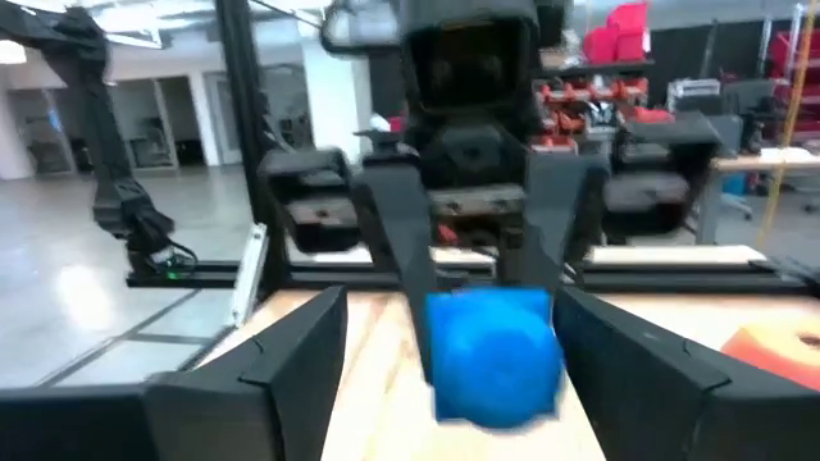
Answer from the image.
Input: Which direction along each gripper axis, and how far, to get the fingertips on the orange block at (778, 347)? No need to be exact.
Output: For the tool tip to get to the orange block at (778, 347), move it 10 in to the right, 5 in down and 6 in forward.
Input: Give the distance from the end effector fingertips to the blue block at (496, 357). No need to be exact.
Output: Distance from the claw tips to the blue block at (496, 357) is estimated at 1 in.
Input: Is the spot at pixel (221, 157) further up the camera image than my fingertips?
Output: Yes.
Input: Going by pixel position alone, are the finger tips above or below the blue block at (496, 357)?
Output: In the photo, the finger tips are above the blue block at (496, 357).
